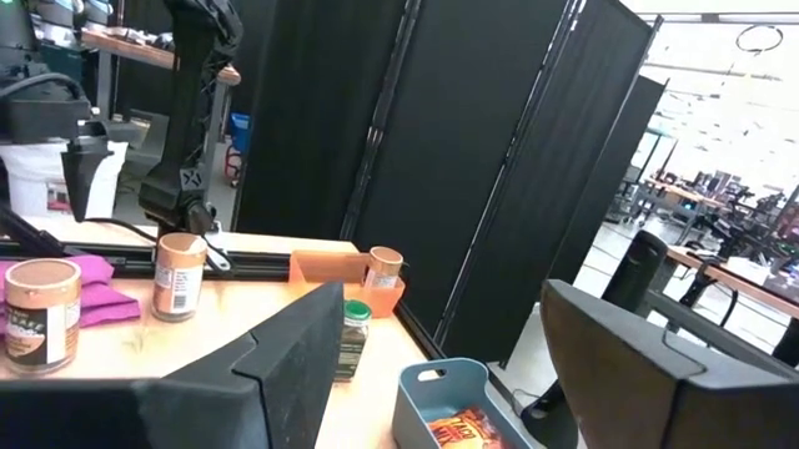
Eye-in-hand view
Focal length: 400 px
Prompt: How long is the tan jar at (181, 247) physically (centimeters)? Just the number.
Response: 12

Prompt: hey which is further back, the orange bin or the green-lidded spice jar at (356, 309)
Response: orange bin

